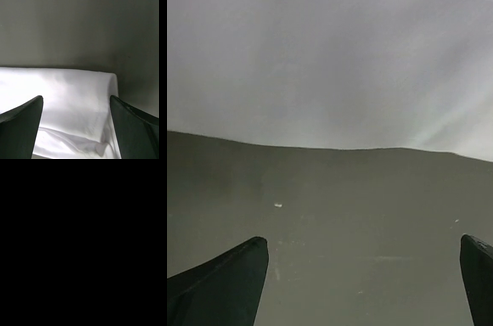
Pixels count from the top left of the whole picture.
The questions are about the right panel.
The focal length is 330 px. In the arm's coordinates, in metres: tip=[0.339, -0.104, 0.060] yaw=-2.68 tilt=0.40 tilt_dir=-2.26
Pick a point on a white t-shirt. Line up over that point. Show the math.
White t-shirt: at (364, 73)
Going straight down, the gripper lands at: (333, 186)
Offset right in the picture ≈ 0.018 m
Offset up in the picture ≈ 0.060 m
Picture right, in the arm's axes = (cos(yaw), sin(yaw)) = (cos(-2.68), sin(-2.68)) = (-0.895, -0.445)
Picture up, in the arm's axes = (-sin(yaw), cos(yaw)) = (0.445, -0.895)
Move = offset right × picture right + offset up × picture up = 0.018 × (-0.895, -0.445) + 0.060 × (0.445, -0.895) = (0.011, -0.062) m
Target = tip + move = (0.339, -0.104) + (0.011, -0.062) = (0.350, -0.166) m
Distance to move = √(0.011² + (-0.062)²) = 0.063 m
Lined up before the move (within 0.02 m)? 0.063 ≥ 0.02, so no
